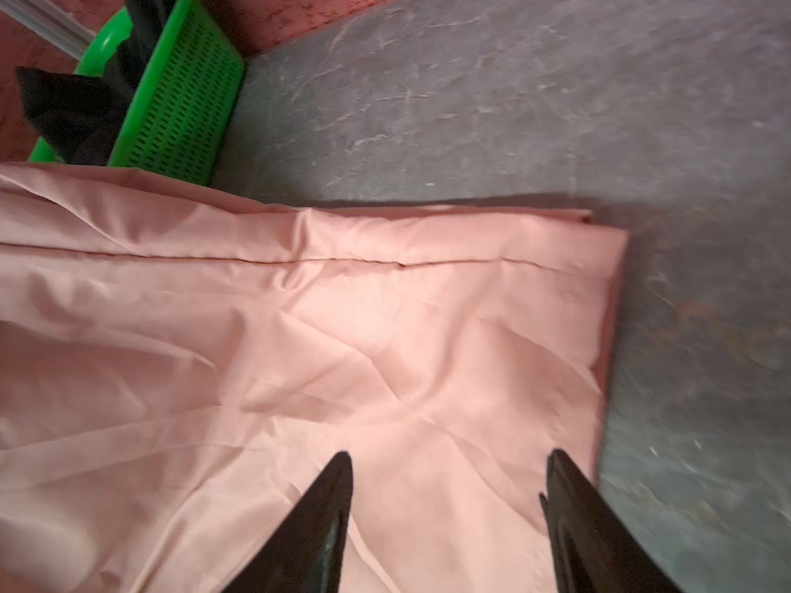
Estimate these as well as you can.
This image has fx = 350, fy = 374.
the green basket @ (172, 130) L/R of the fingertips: Left.
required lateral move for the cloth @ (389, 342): Left.
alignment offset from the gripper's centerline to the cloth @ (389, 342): Left by 3.0 cm, down by 3.9 cm.
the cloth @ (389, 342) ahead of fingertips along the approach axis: 10.7 cm.
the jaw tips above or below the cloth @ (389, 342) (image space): Below.
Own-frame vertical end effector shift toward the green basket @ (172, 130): Up.
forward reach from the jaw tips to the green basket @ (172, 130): 33.9 cm.
